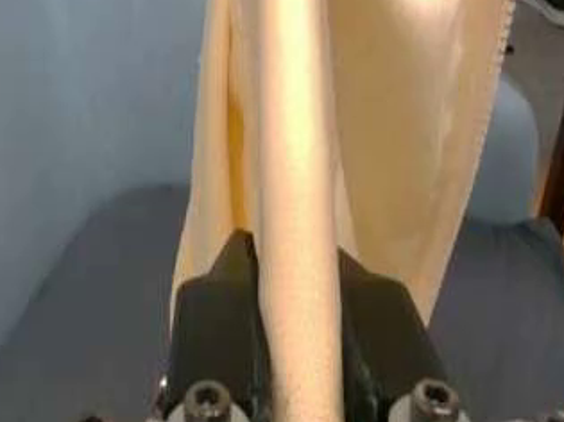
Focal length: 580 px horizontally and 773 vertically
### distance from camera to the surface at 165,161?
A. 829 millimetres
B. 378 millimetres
A

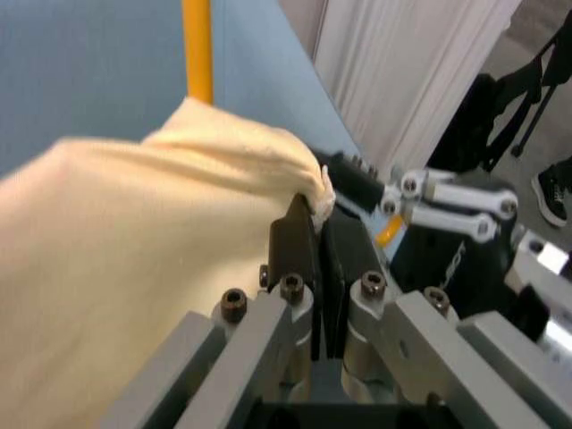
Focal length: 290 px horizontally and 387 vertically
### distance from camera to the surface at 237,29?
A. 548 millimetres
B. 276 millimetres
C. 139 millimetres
A

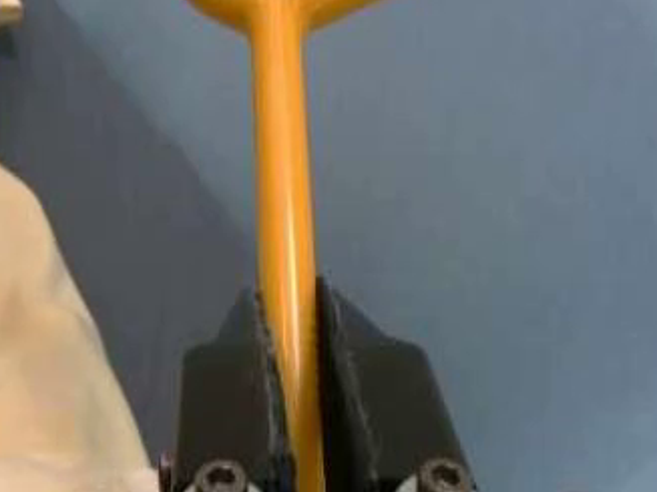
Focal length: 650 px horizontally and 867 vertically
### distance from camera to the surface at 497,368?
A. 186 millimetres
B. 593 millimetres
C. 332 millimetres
B

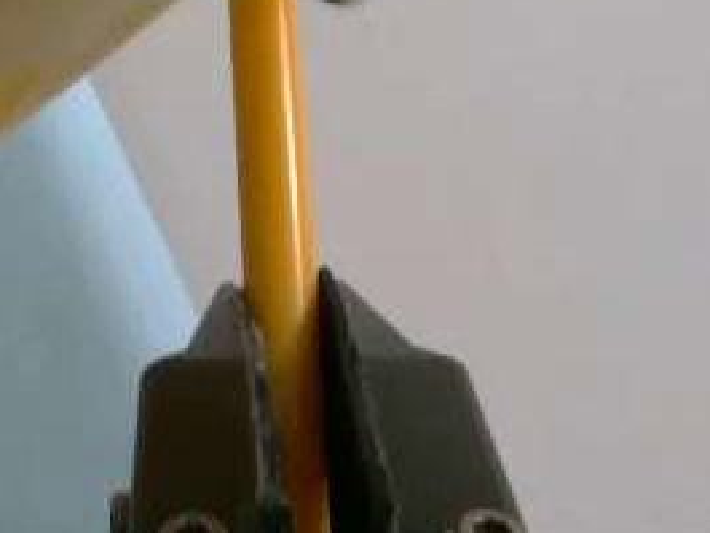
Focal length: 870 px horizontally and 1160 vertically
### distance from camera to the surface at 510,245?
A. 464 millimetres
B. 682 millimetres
B

